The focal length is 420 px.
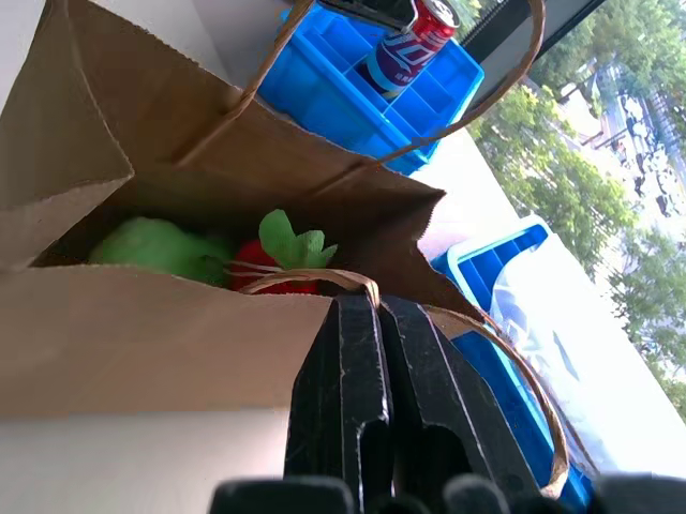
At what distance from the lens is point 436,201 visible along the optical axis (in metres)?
0.253

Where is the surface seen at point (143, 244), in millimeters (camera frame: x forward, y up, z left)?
(222, 7, 102)

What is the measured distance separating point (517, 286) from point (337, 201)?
0.264m

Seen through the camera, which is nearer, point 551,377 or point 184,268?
point 184,268

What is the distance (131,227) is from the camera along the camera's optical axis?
0.226 metres

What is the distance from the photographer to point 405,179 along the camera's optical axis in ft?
0.788

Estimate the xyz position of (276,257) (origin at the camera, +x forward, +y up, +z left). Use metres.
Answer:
(0.234, 0.000, 0.033)

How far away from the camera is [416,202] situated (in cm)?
25.3

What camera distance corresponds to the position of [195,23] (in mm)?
419

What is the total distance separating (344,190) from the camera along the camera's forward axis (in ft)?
0.806

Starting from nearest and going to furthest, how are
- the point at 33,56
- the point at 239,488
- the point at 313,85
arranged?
1. the point at 239,488
2. the point at 33,56
3. the point at 313,85

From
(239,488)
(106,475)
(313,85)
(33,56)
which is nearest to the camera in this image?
(239,488)

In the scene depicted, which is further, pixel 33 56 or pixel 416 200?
pixel 416 200

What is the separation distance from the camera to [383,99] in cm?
48.5

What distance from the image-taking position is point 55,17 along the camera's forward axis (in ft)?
0.410

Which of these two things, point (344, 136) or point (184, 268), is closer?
point (184, 268)

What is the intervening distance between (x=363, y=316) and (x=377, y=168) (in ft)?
0.544

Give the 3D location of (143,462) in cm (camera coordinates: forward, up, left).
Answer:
(21.4, -10.5, 9.9)

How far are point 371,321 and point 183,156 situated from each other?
0.160 m

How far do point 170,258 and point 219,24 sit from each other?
0.327m

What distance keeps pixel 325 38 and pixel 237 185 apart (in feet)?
1.088

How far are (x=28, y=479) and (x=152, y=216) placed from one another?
13.6cm

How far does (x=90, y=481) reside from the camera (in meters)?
0.199
